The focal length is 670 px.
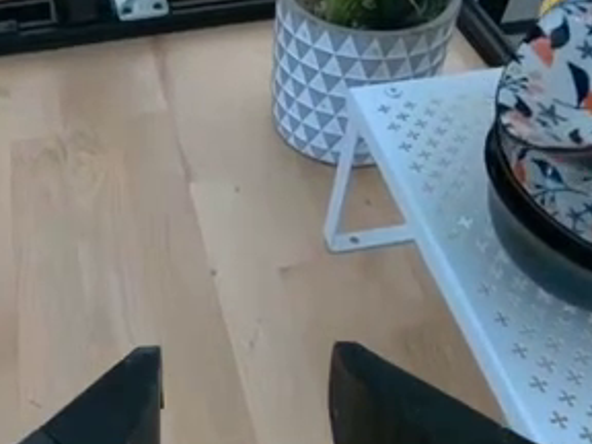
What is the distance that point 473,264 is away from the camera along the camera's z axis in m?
0.328

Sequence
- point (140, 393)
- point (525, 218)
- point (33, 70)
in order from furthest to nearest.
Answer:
point (33, 70)
point (525, 218)
point (140, 393)

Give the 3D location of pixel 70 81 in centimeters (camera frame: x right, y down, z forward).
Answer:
(-21.0, -13.2, 60.5)

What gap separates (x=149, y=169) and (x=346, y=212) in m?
0.161

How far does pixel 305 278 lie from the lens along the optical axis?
48.2 cm

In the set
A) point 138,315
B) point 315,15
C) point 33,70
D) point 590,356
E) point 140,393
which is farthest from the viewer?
point 33,70

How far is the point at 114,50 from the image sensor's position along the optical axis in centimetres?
64.1

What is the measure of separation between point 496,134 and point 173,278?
0.838 ft

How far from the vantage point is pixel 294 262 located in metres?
0.491

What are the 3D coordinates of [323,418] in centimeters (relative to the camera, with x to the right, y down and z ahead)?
(1.6, 12.0, 41.2)

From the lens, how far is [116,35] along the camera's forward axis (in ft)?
2.126

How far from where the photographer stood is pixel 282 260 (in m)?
0.491

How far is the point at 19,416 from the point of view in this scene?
0.387 meters

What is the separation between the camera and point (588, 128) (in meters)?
0.263

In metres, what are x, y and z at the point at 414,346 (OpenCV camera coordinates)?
(0.075, 0.082, 0.454)

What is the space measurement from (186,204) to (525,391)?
303mm

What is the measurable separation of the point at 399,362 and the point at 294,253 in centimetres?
10.8

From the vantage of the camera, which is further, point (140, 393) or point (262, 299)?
point (262, 299)

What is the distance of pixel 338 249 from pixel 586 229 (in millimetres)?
252

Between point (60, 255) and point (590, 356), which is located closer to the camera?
point (590, 356)

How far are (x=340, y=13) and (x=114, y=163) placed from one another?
21.0 cm

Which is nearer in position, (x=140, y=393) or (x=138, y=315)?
(x=140, y=393)

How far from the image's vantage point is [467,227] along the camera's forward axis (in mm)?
343
